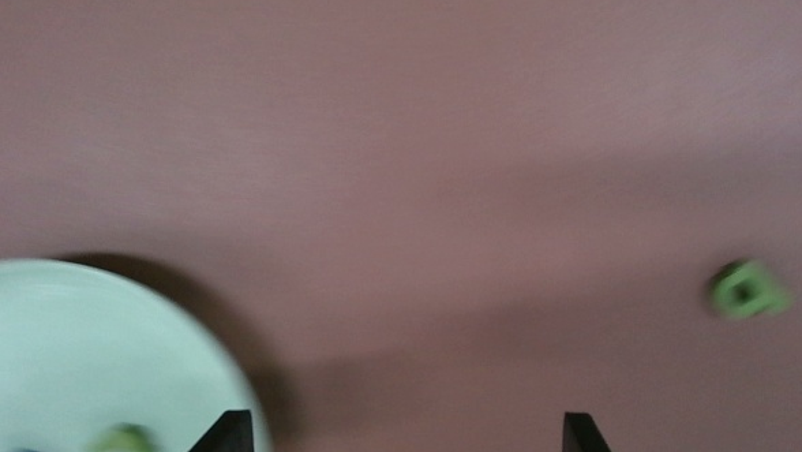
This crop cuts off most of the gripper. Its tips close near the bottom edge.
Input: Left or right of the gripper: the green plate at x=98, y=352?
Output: The green plate at x=98, y=352 is positioned to the gripper's left.
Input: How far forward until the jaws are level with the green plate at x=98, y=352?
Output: Only counting the approach direction, the green plate at x=98, y=352 is forward of the fingertip plane by 3.9 inches.
